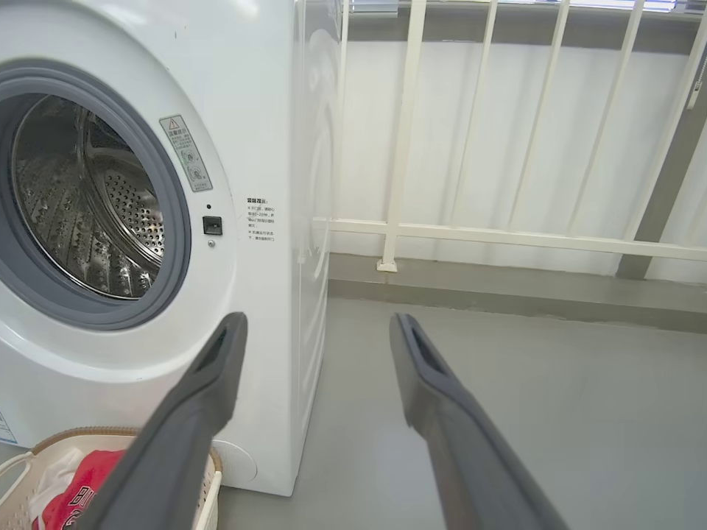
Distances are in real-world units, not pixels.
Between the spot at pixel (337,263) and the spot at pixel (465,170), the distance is 0.56 m.
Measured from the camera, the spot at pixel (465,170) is 1.34 m away.
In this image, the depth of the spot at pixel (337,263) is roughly 1.42 m.
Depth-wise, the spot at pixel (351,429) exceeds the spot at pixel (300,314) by 0.27 m.
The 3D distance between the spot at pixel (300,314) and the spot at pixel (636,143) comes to 1.40 m.
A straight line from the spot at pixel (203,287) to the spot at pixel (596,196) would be 1.41 m long.
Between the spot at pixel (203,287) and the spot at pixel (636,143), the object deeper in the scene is the spot at pixel (636,143).
